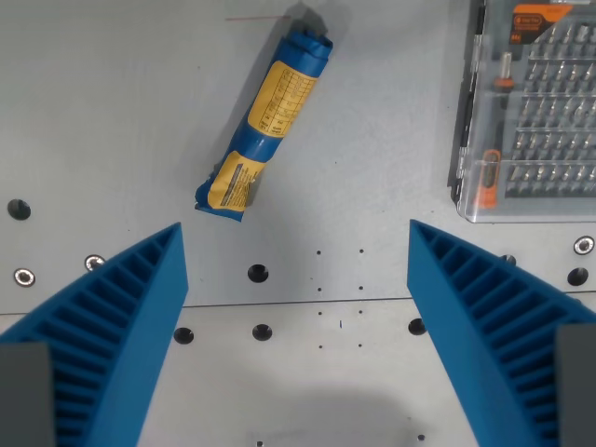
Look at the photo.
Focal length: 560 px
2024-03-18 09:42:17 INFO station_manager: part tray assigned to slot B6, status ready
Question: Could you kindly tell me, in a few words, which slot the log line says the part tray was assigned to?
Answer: Slot B6

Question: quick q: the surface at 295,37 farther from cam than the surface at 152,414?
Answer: no

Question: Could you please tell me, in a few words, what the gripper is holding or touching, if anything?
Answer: Nothing, it is empty.

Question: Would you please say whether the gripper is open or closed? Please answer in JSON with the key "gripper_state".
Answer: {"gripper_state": "open"}

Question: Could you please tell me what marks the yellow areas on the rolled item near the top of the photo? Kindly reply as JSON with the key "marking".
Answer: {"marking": "dark printed text"}

